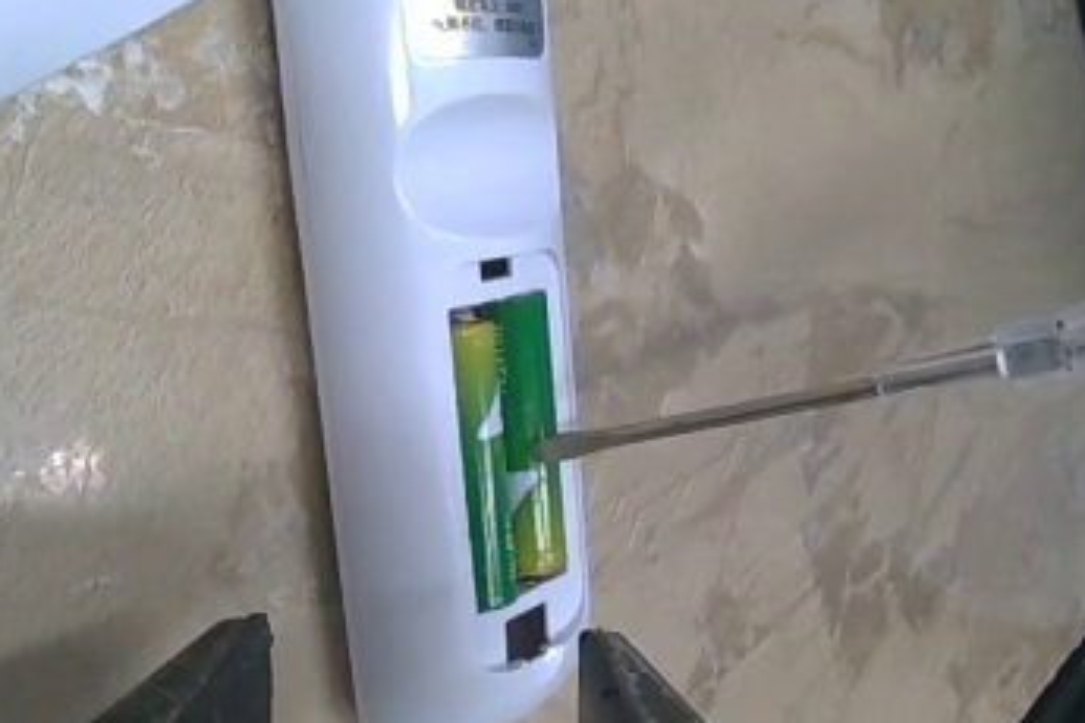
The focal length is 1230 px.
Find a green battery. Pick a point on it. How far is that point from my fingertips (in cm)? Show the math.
Where the fingertips would meet: pixel (420, 659), depth ≈ 14.8 cm
Green battery: pixel (479, 344), depth ≈ 17.5 cm
Ahead = object depth − fingertip depth = 17.5 − 14.8 = 2.7 cm
Right of the fingertips ≈ 0.7 cm
Down from the fingertips ≈ -4.0 cm
Distance = √(ahead² + right² + down²) = √(2.7² + 0.7² + (-4.0)²) = 4.9 cm
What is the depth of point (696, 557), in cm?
25.7
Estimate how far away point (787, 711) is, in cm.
29.3
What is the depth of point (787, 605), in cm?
28.8
